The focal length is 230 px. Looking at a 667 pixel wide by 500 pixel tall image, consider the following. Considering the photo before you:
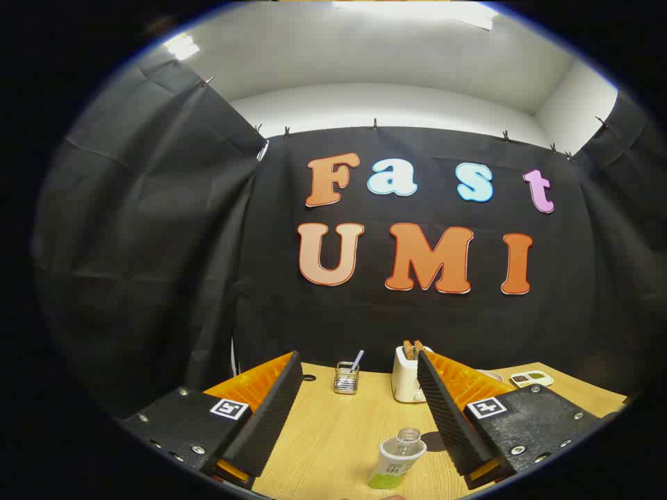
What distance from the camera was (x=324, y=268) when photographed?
3.083ft

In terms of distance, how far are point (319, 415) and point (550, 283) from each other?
1108 millimetres

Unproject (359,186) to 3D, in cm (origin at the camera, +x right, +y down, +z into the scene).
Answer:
(11.2, -33.1, 98.9)

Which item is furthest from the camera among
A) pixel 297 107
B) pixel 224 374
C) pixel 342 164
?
pixel 297 107

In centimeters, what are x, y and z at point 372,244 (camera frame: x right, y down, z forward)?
(15.3, -2.8, 90.2)

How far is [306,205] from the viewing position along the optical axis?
40.81 inches

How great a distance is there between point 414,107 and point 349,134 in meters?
0.570

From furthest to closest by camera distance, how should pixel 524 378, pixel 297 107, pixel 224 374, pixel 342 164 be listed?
1. pixel 297 107
2. pixel 342 164
3. pixel 224 374
4. pixel 524 378

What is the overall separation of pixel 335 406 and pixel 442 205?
934mm

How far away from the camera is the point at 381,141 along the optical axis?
41.33 inches

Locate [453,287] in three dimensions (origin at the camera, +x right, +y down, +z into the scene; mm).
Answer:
(456, 165, 776)

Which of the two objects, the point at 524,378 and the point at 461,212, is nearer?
the point at 524,378

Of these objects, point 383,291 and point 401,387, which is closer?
point 401,387

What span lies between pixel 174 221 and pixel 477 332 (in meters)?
1.263

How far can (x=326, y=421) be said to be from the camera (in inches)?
16.27

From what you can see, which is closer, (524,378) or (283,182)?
(524,378)

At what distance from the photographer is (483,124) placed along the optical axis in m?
1.033

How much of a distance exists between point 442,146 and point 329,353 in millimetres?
1257

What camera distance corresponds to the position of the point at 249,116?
1.468 m

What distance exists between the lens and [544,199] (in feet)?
2.498

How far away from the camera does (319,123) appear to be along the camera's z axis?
1275 mm

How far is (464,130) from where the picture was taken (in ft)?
3.427

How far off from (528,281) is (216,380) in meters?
1.460
